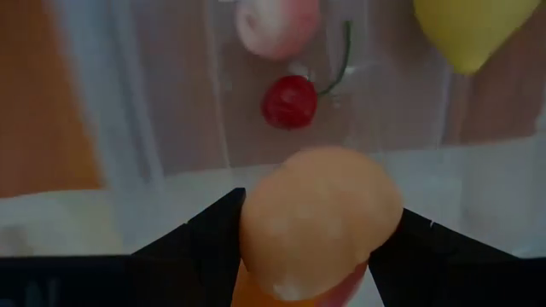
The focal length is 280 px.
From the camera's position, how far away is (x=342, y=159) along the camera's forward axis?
0.081 metres

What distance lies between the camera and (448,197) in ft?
0.532

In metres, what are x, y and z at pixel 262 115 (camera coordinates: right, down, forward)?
(-0.006, -0.020, 0.136)

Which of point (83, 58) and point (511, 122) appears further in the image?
point (511, 122)

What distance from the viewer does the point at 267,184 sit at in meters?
0.083

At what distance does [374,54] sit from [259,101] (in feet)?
0.196

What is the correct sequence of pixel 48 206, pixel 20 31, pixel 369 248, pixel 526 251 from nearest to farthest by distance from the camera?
pixel 369 248 < pixel 20 31 < pixel 48 206 < pixel 526 251

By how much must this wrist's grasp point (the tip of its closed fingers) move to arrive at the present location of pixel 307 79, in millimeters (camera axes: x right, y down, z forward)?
(5, -53, 15)

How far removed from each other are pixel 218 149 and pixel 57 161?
79 millimetres

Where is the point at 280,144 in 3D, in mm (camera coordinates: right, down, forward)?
(3, -6, 142)

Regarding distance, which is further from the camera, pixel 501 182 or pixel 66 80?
pixel 501 182

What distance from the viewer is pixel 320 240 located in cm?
7.3

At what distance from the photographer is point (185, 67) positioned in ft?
0.415

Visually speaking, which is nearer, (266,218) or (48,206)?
(266,218)

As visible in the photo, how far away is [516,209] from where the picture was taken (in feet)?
0.561

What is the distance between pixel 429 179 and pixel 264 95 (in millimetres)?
106

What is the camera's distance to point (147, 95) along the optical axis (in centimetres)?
12.8

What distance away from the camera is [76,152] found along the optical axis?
134 millimetres

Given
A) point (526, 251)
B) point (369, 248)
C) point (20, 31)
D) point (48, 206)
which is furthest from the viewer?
point (526, 251)

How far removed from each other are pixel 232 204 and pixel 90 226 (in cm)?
11.2

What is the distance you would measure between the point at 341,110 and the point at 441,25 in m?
0.055

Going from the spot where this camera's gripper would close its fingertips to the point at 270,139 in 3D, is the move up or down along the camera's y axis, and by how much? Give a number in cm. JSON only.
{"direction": "up", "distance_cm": 2.7}

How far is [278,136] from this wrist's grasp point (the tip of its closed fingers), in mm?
43

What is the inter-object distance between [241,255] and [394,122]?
0.348 feet

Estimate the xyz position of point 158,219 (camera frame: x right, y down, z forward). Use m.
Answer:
(-0.065, 0.036, 0.153)

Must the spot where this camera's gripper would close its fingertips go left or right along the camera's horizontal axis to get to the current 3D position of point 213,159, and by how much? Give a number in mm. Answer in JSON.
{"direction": "left", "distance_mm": 42}

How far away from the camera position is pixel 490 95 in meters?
0.145
